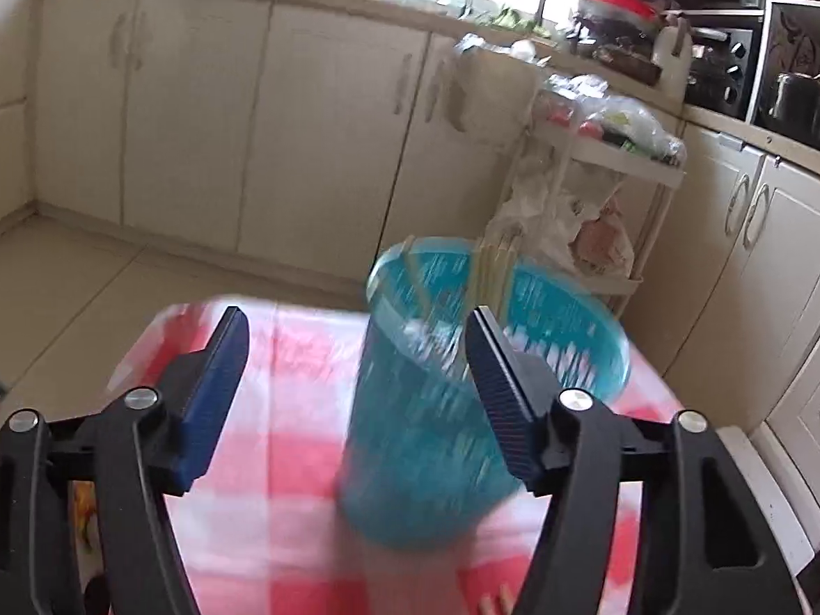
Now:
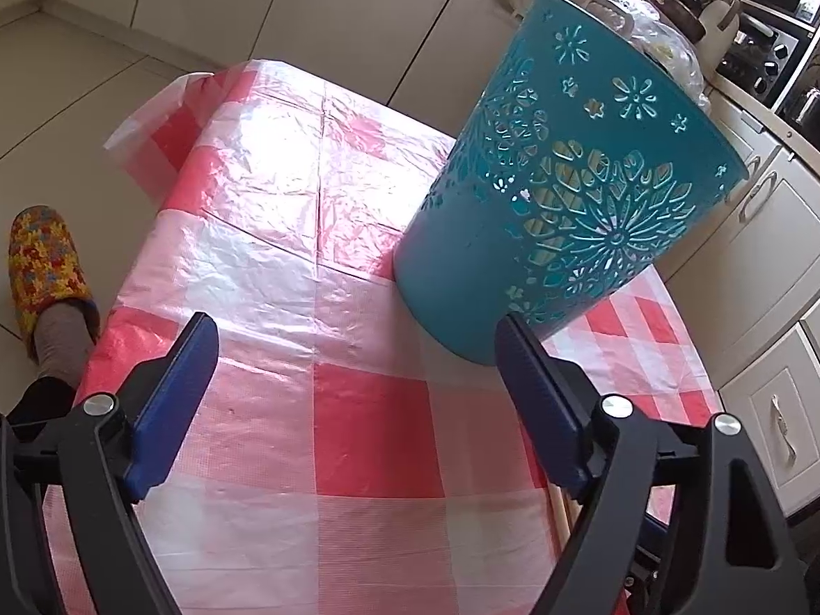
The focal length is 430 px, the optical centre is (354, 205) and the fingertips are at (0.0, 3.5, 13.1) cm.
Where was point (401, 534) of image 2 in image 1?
out of view
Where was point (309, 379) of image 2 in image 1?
[264, 594]
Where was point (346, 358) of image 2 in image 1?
[295, 573]
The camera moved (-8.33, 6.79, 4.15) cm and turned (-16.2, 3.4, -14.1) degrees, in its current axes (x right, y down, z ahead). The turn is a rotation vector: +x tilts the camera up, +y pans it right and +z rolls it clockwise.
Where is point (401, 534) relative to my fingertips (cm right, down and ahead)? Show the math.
Same point in image 1: out of view, so can't triangulate
Depth by eye ≈ 12.1 cm
Right of the camera ≈ 1.7 cm
Down from the camera ≈ 11.9 cm
Offset = (right, down, depth) - fingertips = (1.7, 11.9, 12.1) - (0.0, 3.5, 13.1) = (1.7, 8.4, -1.0) cm
If I closed now, would that point be between the fingertips? no
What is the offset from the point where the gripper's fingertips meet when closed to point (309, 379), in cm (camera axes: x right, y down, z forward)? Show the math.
Same point in image 1: (264, 594)
Lens distortion: too large to triangulate
Depth by eye ≈ 15.7 cm
Right of the camera ≈ -1.7 cm
Down from the camera ≈ 6.8 cm
Offset = (right, down, depth) - fingertips = (-1.7, 6.8, 15.7) - (0.0, 3.5, 13.1) = (-1.7, 3.3, 2.6) cm
If I closed now, would that point be between the fingertips? no
